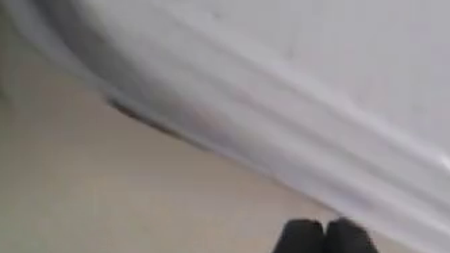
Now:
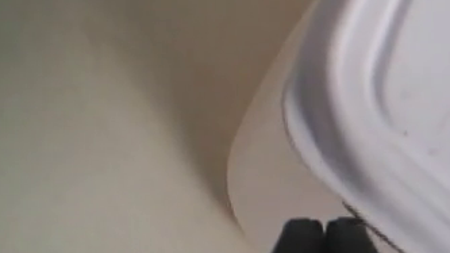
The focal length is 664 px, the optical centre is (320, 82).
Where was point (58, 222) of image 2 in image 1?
out of view
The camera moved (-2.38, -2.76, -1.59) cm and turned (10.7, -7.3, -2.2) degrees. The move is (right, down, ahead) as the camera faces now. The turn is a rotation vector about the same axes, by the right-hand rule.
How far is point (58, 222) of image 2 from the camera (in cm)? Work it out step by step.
Same point in image 1: out of view, so can't triangulate
Depth by eye ~ 15.6 cm
